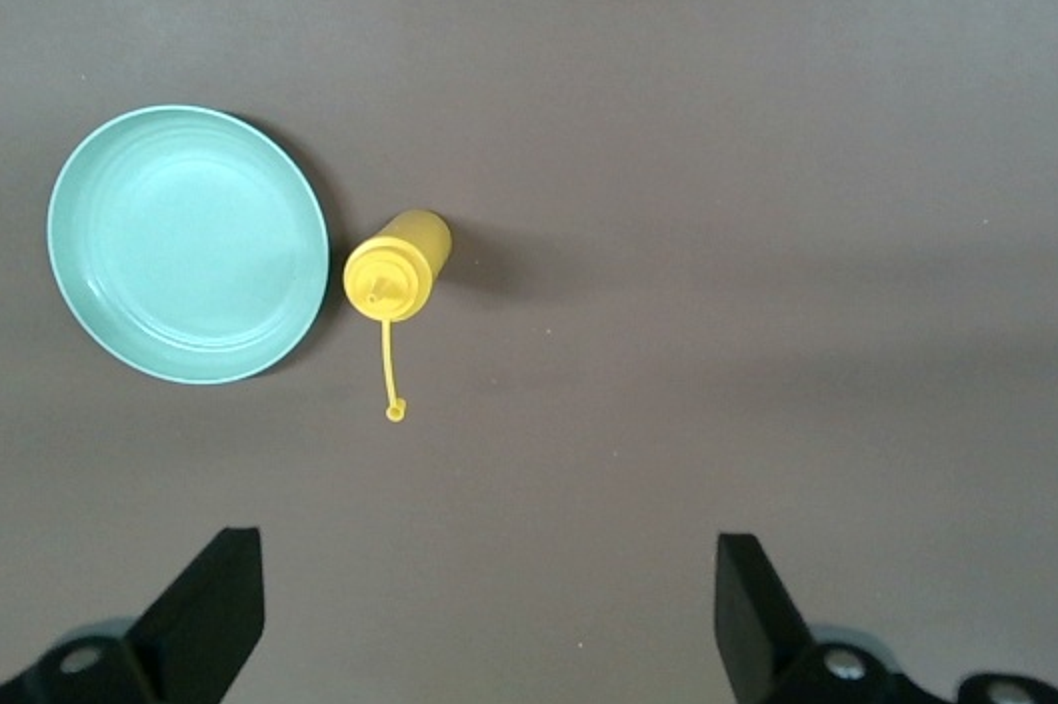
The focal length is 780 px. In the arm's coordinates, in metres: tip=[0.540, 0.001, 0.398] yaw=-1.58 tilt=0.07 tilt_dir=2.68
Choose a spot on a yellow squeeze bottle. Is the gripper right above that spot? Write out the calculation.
Yellow squeeze bottle: at (393, 269)
Where the gripper would land: (544, 250)
Error right in the image ≈ -0.076 m
Error up in the image ≈ 0.015 m (measured in the arm's xy plane; from this camera angle, the point appears below the landing spot)
Image right, in the arm's axes = (cos(yaw), sin(yaw)) = (cos(-1.58), sin(-1.58)) = (-0.009, -1.000)
Image up, in the arm's axes = (-sin(yaw), cos(yaw)) = (1.000, -0.009)
Move = error right × image right + error up × image up = -0.076 × (-0.009, -1.000) + 0.015 × (1.000, -0.009) = (0.016, 0.076) m
Target = tip + move = (0.540, 0.001) + (0.016, 0.076) = (0.556, 0.077) m
Length of the move = √(0.016² + 0.076²) = 0.078 m
Lined up (within 0.02 m)? 0.078 ≥ 0.02, so no
